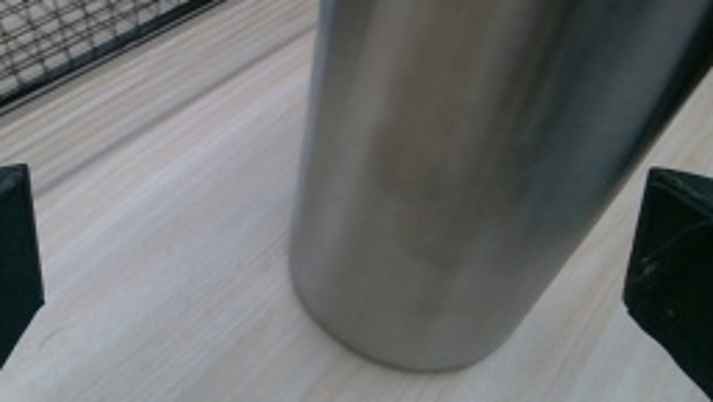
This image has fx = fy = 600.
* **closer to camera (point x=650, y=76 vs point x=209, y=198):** point x=650, y=76
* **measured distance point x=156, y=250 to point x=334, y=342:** 73 millimeters
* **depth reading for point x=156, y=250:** 219 millimeters
